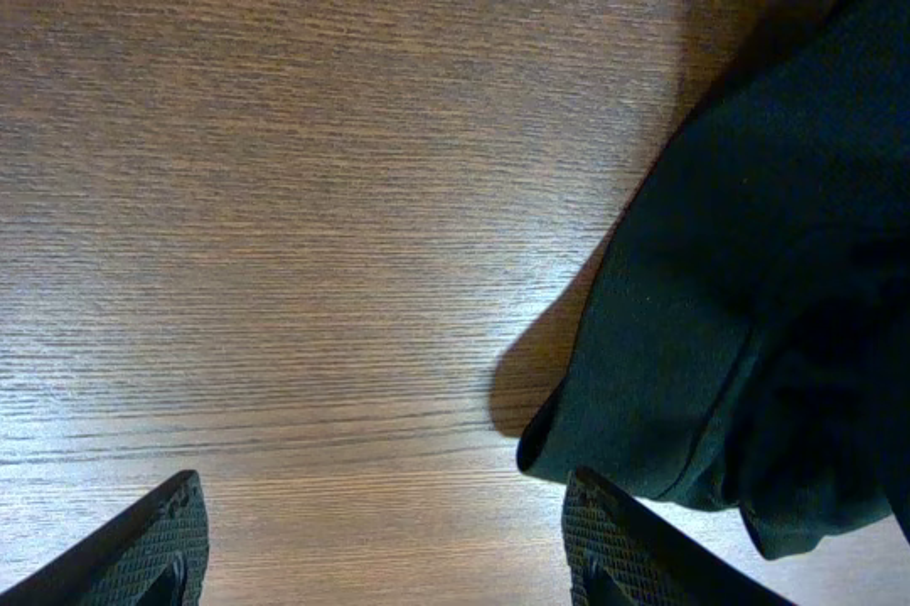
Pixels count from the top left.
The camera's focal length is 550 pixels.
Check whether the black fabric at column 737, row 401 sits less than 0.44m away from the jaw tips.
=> yes
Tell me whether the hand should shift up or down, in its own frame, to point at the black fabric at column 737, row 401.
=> down
